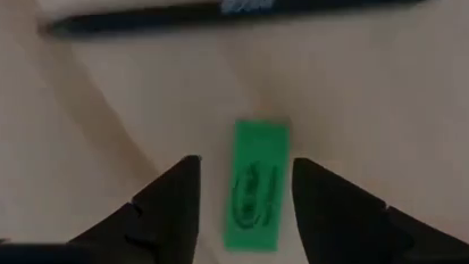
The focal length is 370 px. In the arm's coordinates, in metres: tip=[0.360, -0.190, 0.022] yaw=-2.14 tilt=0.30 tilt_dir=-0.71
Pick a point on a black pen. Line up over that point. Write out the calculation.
Black pen: at (240, 7)
Spot straight below the gripper: (243, 160)
Offset right in the picture: about -0.001 m
Offset up in the picture: about 0.056 m
Picture right, in the arm's axes = (cos(yaw), sin(yaw)) = (cos(-2.14), sin(-2.14)) = (-0.539, -0.842)
Picture up, in the arm's axes = (-sin(yaw), cos(yaw)) = (0.842, -0.539)
Move = offset right * picture right + offset up * picture up = -0.001 * (-0.539, -0.842) + 0.056 * (0.842, -0.539) = (0.048, -0.029) m
Goal = tip + move = (0.360, -0.190) + (0.048, -0.029) = (0.408, -0.219) m
Length of the move = sqrt(0.048^2 + (-0.029)^2) = 0.056 m
Lined up already (within 0.02 m)? 0.056 >= 0.02, so no
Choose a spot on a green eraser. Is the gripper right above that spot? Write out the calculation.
Green eraser: at (258, 184)
Spot straight below the gripper: (243, 160)
Offset right in the picture: about 0.005 m
Offset up in the picture: about -0.010 m
Picture right, in the arm's axes = (cos(yaw), sin(yaw)) = (cos(-2.14), sin(-2.14)) = (-0.539, -0.842)
Picture up, in the arm's axes = (-sin(yaw), cos(yaw)) = (0.842, -0.539)
Move = offset right * picture right + offset up * picture up = 0.005 * (-0.539, -0.842) + (-0.010) * (0.842, -0.539) = (-0.011, 0.001) m
Goal = tip + move = (0.360, -0.190) + (-0.011, 0.001) = (0.349, -0.189) m
Length of the move = sqrt((-0.011)^2 + 0.001^2) = 0.011 m
Lined up (within 0.02 m)? 0.011 < 0.02, so yes
